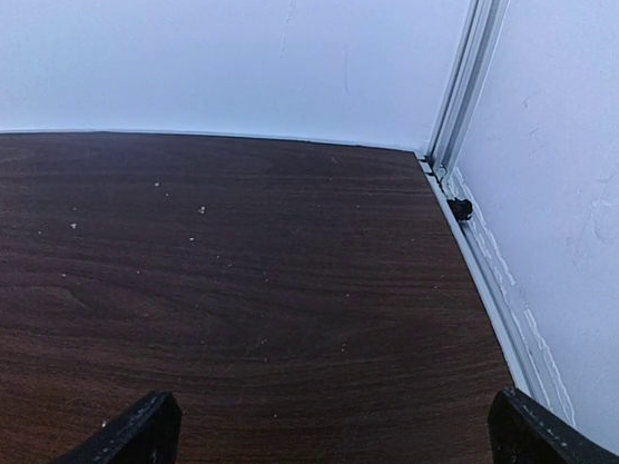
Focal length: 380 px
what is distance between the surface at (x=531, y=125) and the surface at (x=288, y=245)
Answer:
0.246 m
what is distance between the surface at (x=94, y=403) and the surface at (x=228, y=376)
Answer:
0.081 m
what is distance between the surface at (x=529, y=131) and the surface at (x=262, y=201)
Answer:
0.256 m
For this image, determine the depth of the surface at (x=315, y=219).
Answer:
0.316 m
